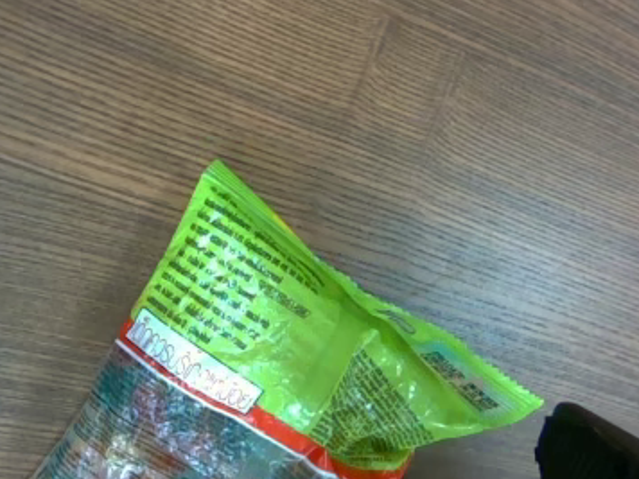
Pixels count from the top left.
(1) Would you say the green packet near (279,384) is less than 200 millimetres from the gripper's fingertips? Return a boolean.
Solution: true
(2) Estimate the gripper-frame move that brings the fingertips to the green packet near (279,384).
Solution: right: 9 millimetres; down: 56 millimetres; forward: 78 millimetres
